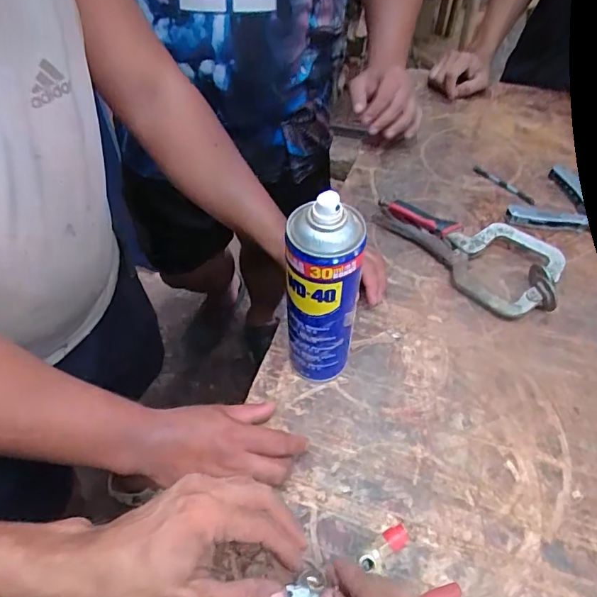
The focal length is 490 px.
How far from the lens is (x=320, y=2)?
0.68m

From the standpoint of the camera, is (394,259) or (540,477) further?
(394,259)

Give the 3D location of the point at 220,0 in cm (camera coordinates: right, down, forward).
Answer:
(-9.7, -37.2, 60.9)

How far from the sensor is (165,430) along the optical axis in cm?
41.5

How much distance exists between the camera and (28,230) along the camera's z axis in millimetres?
412

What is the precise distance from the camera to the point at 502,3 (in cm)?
81.4

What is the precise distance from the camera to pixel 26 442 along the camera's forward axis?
35.7cm

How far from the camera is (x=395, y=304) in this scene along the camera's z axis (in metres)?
0.58

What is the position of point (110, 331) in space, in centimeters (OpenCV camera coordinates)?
(-28.0, 4.9, 72.3)

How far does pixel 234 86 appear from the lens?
688 mm

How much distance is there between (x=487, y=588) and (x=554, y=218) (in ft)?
1.55

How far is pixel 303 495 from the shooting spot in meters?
0.45

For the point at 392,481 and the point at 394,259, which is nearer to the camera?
the point at 392,481

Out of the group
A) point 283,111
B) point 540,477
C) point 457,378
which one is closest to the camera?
point 540,477

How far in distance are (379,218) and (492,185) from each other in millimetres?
189

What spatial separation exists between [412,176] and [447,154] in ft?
0.24

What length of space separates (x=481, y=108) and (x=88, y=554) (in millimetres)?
841

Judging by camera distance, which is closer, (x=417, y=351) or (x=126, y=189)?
(x=417, y=351)

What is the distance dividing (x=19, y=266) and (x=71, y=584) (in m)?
0.26

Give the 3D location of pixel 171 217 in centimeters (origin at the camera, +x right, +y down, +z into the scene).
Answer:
(-24.2, -15.5, 93.0)

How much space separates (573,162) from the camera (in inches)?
28.21

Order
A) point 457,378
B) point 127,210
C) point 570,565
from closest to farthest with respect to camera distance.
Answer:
point 570,565 < point 457,378 < point 127,210

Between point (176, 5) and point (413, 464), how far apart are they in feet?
1.97
